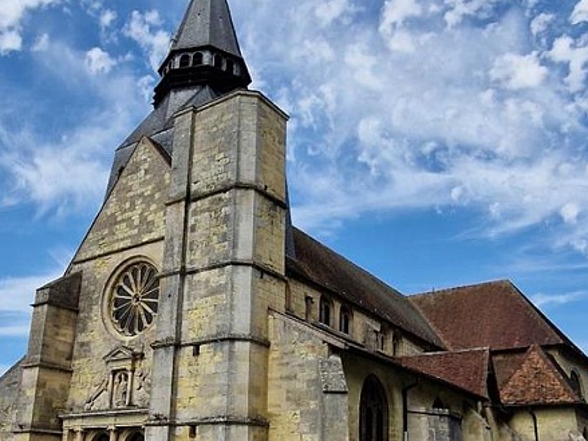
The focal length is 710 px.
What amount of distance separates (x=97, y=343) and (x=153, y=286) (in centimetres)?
282

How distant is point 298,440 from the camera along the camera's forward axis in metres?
17.0

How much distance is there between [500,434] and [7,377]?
17478 millimetres

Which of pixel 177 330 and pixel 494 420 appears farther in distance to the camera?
pixel 494 420

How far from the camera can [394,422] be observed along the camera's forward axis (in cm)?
1956

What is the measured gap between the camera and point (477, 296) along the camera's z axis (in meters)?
35.1

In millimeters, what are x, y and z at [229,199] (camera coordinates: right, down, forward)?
(-1780, -591, 19478)

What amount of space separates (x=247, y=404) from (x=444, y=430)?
5929 mm

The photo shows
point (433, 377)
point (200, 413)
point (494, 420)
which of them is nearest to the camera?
point (200, 413)

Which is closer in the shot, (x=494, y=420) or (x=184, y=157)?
(x=184, y=157)

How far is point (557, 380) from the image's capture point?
1061 inches

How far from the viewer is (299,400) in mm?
17451

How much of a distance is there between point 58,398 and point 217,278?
7370 mm

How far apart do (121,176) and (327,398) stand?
11.4 m

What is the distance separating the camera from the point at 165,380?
18391 millimetres

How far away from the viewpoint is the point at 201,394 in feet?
58.4

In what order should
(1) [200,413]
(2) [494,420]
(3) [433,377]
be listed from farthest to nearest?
(2) [494,420]
(3) [433,377]
(1) [200,413]

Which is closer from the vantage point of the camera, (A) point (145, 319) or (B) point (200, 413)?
(B) point (200, 413)

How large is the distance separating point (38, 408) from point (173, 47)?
14.9m

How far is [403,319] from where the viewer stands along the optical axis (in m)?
30.8

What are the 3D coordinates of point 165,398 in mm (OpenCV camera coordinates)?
(-3340, 4624, 18202)

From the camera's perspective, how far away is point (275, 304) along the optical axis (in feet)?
62.6

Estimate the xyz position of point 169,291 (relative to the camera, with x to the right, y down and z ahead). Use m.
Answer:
(-3.45, 1.96, 19.40)
